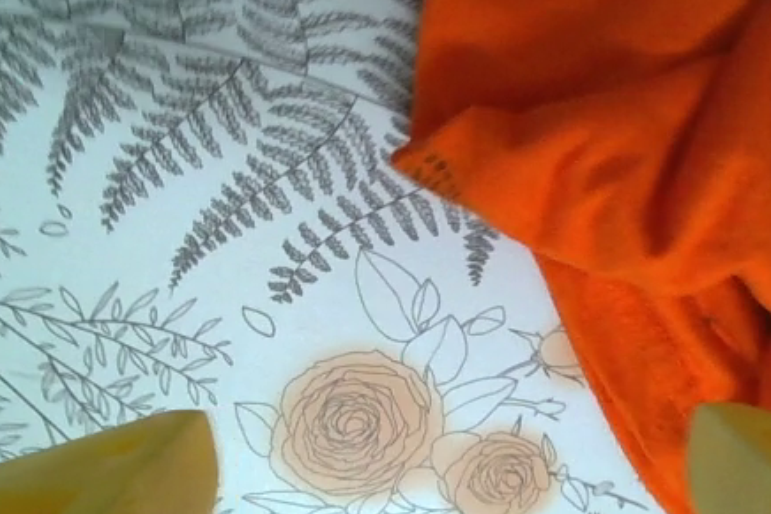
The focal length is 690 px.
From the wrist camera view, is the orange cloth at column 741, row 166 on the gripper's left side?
no
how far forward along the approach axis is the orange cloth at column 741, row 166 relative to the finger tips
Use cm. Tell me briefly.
5.9 cm in the pointing direction.
